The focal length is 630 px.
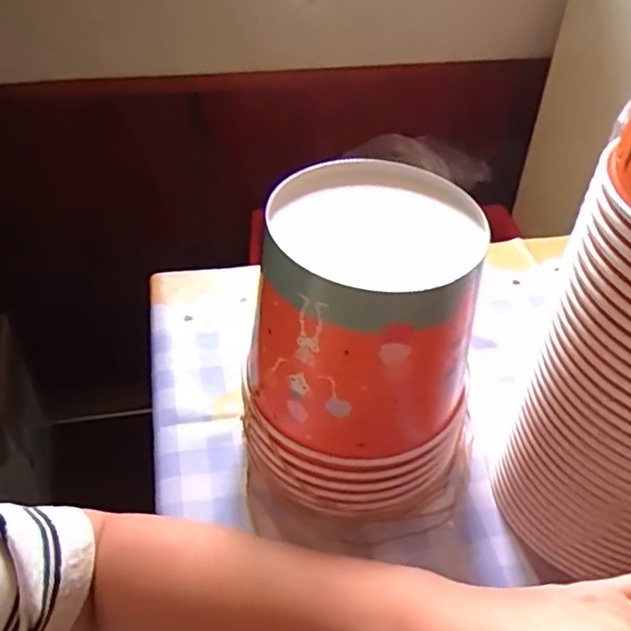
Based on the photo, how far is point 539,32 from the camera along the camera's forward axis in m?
1.280

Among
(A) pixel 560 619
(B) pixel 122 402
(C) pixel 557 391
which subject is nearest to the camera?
(A) pixel 560 619

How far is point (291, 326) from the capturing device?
1.191 feet

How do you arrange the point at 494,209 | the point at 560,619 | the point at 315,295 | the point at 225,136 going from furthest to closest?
the point at 494,209 → the point at 225,136 → the point at 315,295 → the point at 560,619

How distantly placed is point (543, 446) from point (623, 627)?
17.9cm

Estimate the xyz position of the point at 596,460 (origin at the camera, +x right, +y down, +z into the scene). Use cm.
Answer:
(17.5, 9.0, 39.6)

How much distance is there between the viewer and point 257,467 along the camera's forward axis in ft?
1.492

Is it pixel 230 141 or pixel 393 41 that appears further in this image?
pixel 393 41

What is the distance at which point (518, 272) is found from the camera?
2.172 ft

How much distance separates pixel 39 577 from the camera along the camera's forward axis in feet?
0.973

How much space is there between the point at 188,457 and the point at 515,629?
288 mm

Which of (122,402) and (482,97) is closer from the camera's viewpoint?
(482,97)

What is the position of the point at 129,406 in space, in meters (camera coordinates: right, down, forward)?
(-0.397, 0.194, 1.355)

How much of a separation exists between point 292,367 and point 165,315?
0.775 ft

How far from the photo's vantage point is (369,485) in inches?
16.78

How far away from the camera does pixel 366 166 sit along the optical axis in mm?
414

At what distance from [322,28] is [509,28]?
43.1 cm

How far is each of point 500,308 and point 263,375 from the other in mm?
304

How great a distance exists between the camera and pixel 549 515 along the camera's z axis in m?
0.419

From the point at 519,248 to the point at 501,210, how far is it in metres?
0.484

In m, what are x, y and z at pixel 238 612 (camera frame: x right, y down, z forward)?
(-0.035, 0.136, 0.291)

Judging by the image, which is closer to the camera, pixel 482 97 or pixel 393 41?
pixel 482 97

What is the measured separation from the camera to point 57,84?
86.0 centimetres
